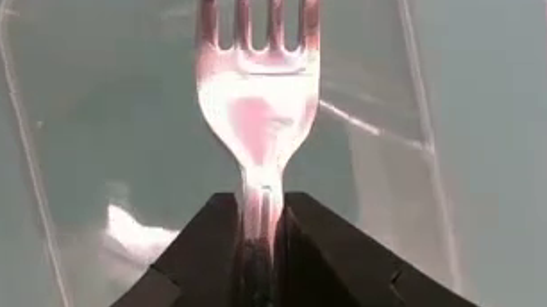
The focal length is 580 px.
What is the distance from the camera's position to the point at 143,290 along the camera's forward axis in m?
0.068

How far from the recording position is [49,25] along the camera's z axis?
165 mm

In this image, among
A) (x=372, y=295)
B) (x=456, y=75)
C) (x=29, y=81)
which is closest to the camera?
(x=372, y=295)

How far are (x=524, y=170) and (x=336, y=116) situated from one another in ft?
0.207

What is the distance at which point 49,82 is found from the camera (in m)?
0.167

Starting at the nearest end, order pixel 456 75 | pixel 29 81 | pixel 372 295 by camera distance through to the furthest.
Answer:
pixel 372 295 < pixel 29 81 < pixel 456 75

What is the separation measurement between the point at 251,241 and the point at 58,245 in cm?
10.2

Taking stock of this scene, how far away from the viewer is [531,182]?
0.636 feet

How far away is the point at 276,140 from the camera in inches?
4.04

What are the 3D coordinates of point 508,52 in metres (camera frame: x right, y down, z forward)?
(0.073, -0.032, 0.188)

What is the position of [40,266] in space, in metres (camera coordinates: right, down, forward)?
(-0.071, 0.035, 0.173)

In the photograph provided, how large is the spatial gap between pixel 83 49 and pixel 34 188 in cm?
4.5

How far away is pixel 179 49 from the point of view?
0.561 ft

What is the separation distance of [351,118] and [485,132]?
0.142 feet

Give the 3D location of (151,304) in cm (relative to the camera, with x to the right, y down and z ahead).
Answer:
(-1.4, 1.7, 6.5)

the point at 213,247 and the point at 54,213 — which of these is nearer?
the point at 213,247

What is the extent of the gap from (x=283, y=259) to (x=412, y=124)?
10.3cm

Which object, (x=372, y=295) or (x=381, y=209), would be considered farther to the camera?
(x=381, y=209)

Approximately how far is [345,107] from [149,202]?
67 millimetres

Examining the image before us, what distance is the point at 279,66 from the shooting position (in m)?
0.109

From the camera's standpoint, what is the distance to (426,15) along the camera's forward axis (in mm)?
183

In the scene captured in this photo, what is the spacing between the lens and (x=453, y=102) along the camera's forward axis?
0.614ft
